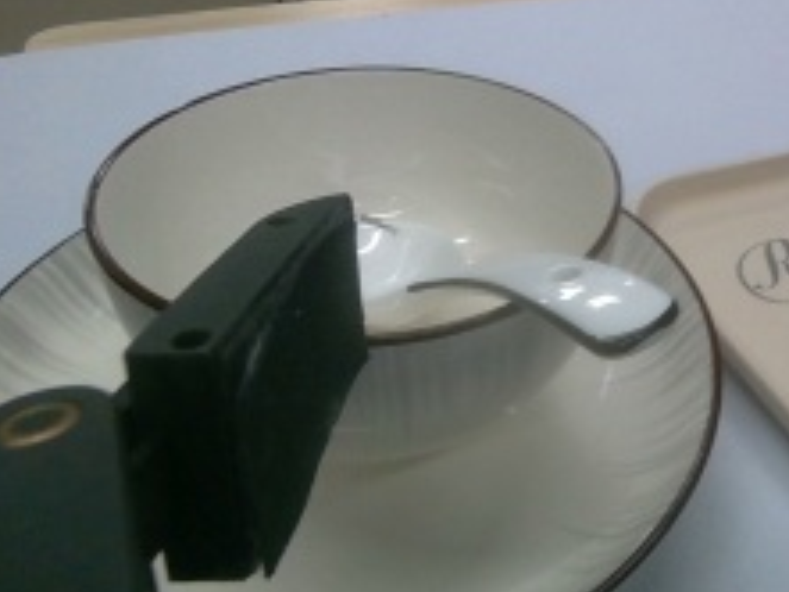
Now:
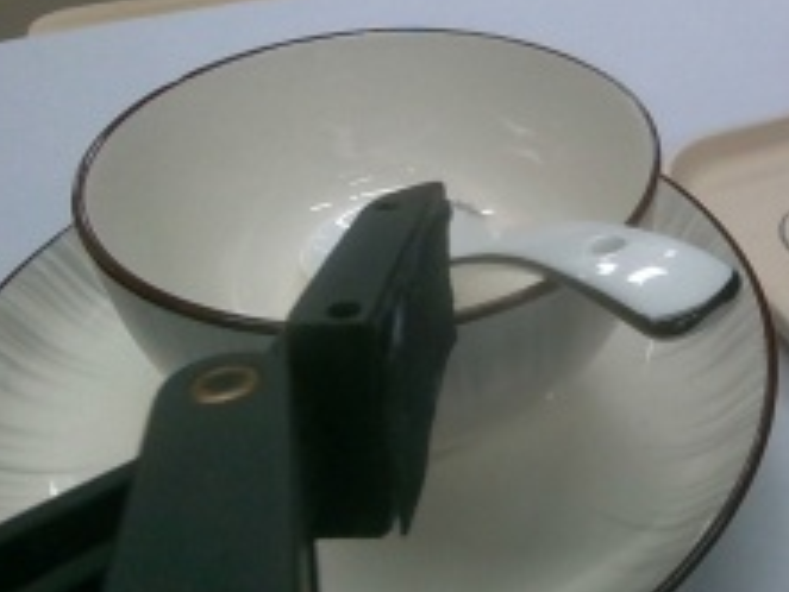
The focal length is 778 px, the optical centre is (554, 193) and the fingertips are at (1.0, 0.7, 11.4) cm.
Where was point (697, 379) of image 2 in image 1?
[654, 399]
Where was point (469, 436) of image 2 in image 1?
[435, 446]
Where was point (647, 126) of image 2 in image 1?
[611, 166]
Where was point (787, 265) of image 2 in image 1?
[739, 300]
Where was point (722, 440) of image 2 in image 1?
[670, 458]
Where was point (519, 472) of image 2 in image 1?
[480, 482]
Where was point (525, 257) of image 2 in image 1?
[494, 283]
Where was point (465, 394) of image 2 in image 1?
[434, 403]
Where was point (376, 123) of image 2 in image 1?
[366, 153]
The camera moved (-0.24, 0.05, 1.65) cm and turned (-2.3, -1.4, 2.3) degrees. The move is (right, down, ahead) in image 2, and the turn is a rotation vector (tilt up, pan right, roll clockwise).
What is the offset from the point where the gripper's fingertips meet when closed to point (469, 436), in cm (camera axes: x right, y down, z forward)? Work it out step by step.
Same point in image 1: (435, 446)
Lens distortion: small
With the camera's turn undone = (435, 446) rotated by (2.3, 1.4, -2.3) degrees = (465, 415)
Parallax in y = 415 − 436 = -21 px
Pixels from centre = 415 − 193 = 222 px
Depth = (focal length × move down − pixels from centre × move ahead) ÷ parallax = (778 × 0.05 − 222 × 1.65) ÷ (-21) = (38.9 − 366.3) ÷ (-21) = -327.4 ÷ (-21) = 15.6 cm
Right of the camera = (x − centre x) × depth ÷ focal length = (469 − 554) × 15.6 ÷ 778 = -1.7 cm
Down from the camera = (y − centre y) × depth ÷ focal length = (436 − 193) × 15.6 ÷ 778 = 4.9 cm
Offset = (right, down, depth) − fingertips = (-1.7, 4.9, 15.6) − (1.0, 0.7, 11.4) = (-2.7, 4.2, 4.2) cm
Between the fingers? no
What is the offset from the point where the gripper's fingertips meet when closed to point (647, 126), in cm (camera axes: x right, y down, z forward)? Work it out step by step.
Same point in image 1: (611, 166)
Lens distortion: small
With the camera's turn undone = (611, 166) rotated by (2.3, 1.4, -2.3) degrees = (629, 132)
Parallax in x = 629 − 647 = -18 px
Pixels from centre = 629 − 554 = 75 px
Depth = (focal length × move right − pixels from centre × move ahead) ÷ parallax = (778 × (-0.24) − 75 × 1.65) ÷ (-18) = (-186.72 − 123.75) ÷ (-18) = -310.47 ÷ (-18) = 17.2 cm
Right of the camera = (x − centre x) × depth ÷ focal length = (647 − 554) × 17.2 ÷ 778 = 2.1 cm
Down from the camera = (y − centre y) × depth ÷ focal length = (126 − 193) × 17.2 ÷ 778 = -1.5 cm
Offset = (right, down, depth) − fingertips = (2.1, -1.5, 17.2) − (1.0, 0.7, 11.4) = (1.1, -2.2, 5.8) cm
Between the fingers? no
